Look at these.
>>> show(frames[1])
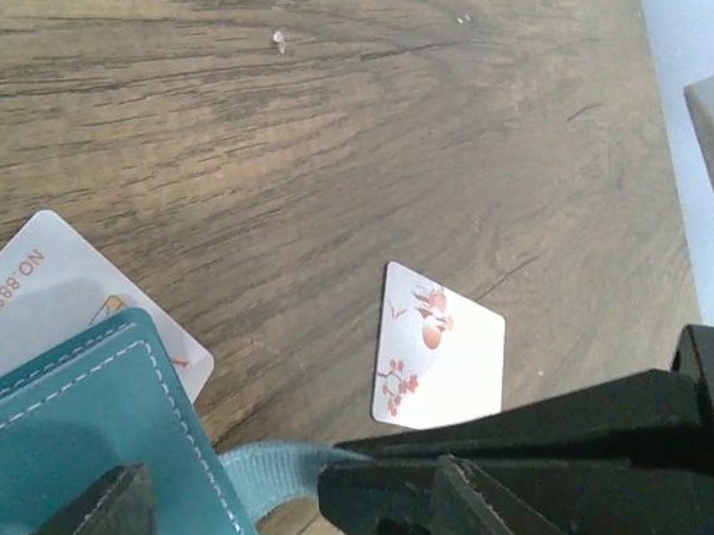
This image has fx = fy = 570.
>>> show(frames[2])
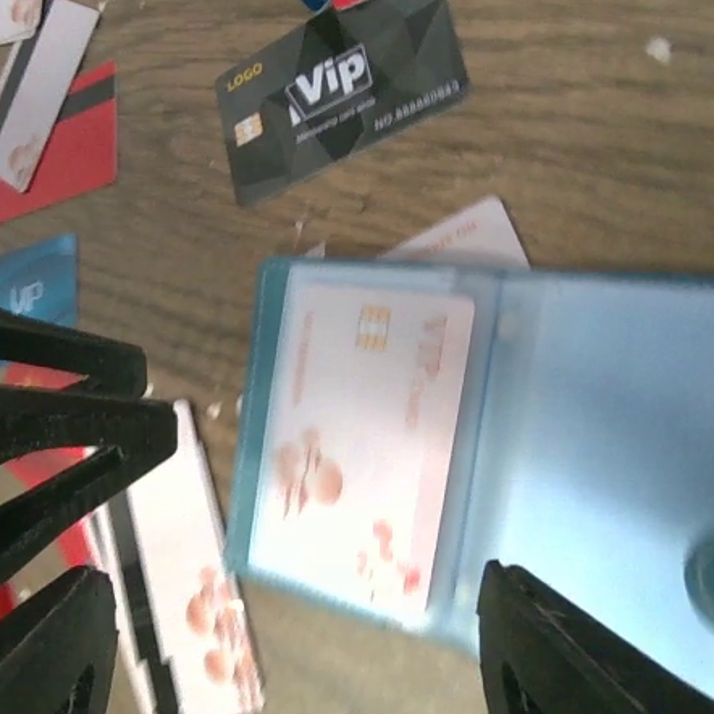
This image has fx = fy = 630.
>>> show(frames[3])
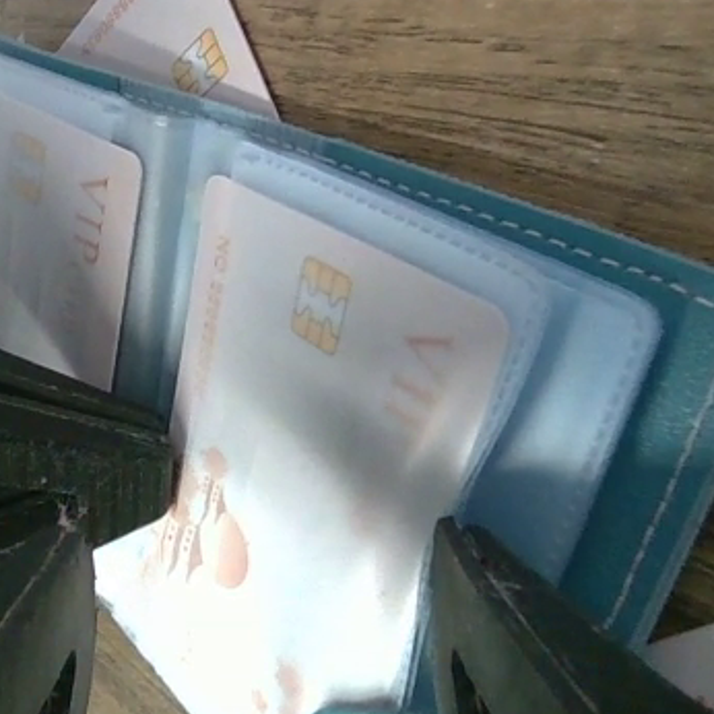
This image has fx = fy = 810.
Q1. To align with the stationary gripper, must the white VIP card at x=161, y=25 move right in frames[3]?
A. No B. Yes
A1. B.

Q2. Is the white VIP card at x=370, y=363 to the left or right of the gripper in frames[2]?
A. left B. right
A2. B.

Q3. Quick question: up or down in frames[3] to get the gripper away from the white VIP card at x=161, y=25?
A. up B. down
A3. B.

